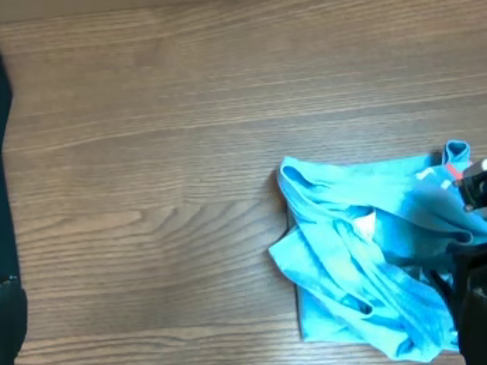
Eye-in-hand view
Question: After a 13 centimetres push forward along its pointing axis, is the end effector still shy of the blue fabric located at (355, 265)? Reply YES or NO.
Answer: YES.

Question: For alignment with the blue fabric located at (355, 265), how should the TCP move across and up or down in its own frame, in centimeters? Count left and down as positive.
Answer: [-10, 22]

